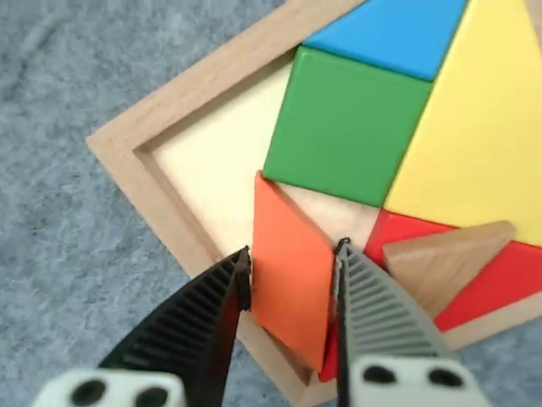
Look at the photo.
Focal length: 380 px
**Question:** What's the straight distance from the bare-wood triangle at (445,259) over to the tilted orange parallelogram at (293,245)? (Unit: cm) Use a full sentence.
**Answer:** As the crow flies, the bare-wood triangle at (445,259) to the tilted orange parallelogram at (293,245) is 4.3cm.

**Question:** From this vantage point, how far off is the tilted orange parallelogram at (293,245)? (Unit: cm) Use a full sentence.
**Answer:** The z-distance from the camera to the tilted orange parallelogram at (293,245) is 11.8cm.

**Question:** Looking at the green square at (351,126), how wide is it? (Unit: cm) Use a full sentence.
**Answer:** From the image, the width of the green square at (351,126) is estimated at 3.5cm.

